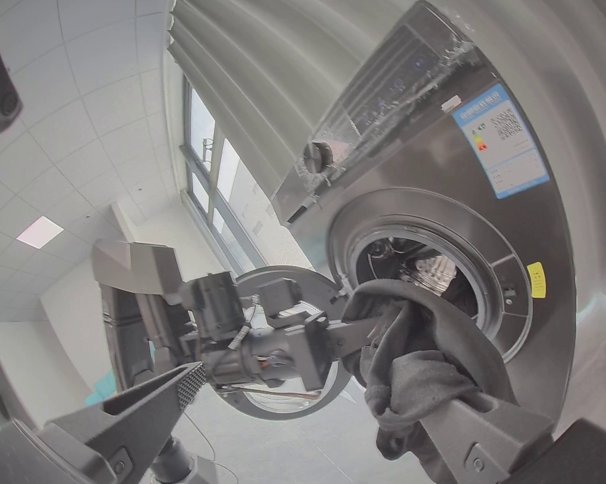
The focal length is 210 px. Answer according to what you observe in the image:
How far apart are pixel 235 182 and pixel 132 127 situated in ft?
4.787

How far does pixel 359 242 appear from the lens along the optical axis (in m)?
0.421

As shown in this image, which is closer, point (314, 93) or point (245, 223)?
point (314, 93)

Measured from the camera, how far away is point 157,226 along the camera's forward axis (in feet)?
11.449

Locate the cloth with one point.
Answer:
(416, 377)

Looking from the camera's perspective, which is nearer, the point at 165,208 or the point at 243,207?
the point at 243,207

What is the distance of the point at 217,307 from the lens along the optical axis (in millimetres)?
187

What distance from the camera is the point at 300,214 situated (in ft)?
1.707

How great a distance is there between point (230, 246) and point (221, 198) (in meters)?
1.138

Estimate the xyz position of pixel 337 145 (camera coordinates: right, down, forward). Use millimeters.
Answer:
(57, -160, 323)

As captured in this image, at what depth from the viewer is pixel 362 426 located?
1.822ft

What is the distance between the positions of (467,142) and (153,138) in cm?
319.6

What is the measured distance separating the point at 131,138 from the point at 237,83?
2015 millimetres

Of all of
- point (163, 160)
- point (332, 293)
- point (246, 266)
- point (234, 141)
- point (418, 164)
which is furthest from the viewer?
point (246, 266)

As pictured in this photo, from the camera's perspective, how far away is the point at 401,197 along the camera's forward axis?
11.70 inches

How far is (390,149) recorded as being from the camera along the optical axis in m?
0.262

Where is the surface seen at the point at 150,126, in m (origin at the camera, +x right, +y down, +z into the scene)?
(-1.861, -1.472, 2.002)

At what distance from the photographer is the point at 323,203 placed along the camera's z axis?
434 millimetres
